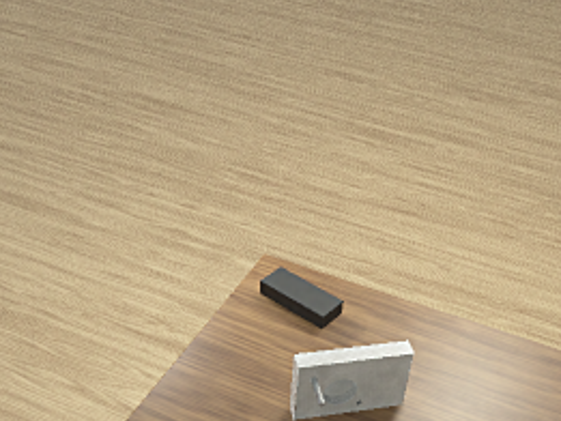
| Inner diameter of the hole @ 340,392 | 0.046 metres |
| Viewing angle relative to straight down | 56 degrees |
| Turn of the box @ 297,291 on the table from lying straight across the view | 40 degrees |
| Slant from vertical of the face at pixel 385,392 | 0 degrees |
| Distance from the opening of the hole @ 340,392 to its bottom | 0.015 metres |
